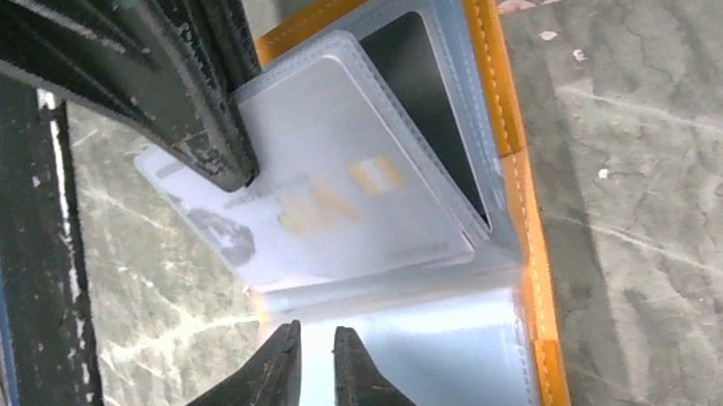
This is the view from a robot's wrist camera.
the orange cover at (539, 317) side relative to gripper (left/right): right
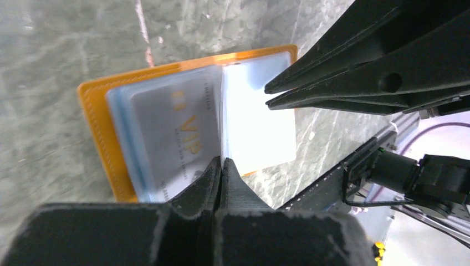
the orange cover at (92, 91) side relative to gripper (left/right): left
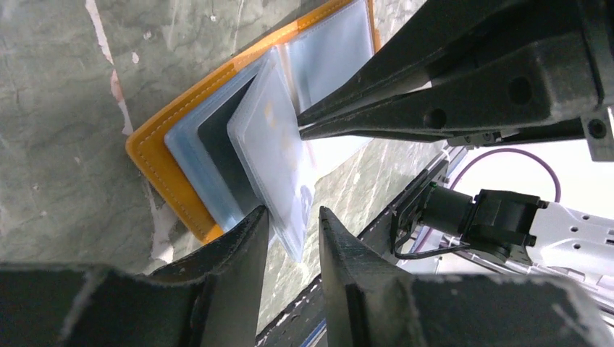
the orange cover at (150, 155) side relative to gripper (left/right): left
